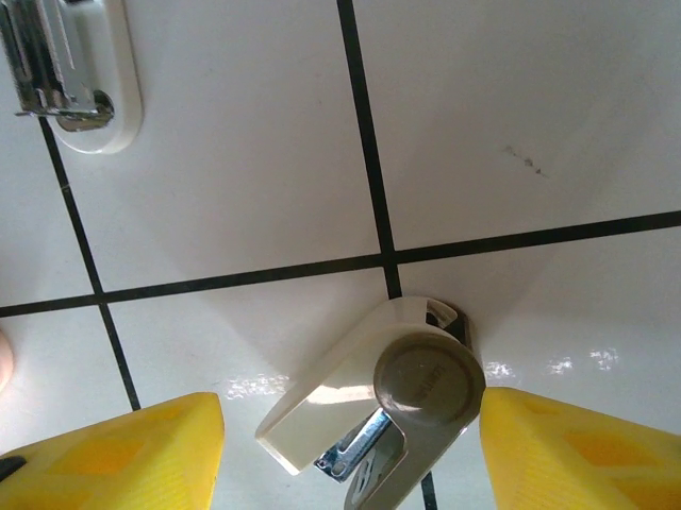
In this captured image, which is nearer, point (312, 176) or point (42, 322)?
point (312, 176)

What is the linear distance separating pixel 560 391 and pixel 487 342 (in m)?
0.025

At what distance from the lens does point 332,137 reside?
115 mm

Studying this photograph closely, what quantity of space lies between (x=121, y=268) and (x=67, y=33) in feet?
0.227

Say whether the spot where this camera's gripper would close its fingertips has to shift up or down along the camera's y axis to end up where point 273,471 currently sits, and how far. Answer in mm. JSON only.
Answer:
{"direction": "down", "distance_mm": 40}

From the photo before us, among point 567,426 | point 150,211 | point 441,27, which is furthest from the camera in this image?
point 150,211

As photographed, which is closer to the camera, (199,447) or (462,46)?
(199,447)

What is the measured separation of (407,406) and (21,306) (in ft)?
0.485

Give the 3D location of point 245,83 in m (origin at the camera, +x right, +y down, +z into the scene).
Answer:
(-0.026, -0.049, 0.116)

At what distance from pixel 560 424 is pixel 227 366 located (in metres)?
0.102

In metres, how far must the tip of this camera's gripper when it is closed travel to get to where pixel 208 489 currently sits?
0.033

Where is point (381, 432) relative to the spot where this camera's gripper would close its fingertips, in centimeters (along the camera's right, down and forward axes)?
(0.8, 0.7, 0.6)

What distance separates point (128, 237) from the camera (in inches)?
5.34

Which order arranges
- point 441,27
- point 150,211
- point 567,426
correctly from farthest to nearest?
point 150,211 > point 441,27 > point 567,426

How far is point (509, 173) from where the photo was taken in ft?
0.354

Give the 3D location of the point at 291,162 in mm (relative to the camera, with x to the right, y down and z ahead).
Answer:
(-14, -28, 119)

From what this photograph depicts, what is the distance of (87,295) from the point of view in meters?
0.144

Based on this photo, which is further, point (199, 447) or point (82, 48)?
point (82, 48)

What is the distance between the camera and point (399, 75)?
10.8 cm

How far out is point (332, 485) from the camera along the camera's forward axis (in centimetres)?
14.2

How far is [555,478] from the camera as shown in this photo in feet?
0.201

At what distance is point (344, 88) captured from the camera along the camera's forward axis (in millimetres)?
111

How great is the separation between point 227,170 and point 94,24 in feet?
0.167

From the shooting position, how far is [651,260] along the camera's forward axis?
0.106 metres

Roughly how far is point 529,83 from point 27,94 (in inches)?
4.99

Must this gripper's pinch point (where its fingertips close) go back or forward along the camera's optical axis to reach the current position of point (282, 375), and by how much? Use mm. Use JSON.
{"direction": "forward", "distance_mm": 43}

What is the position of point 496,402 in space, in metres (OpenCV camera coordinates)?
(0.031, 0.029, 0.084)
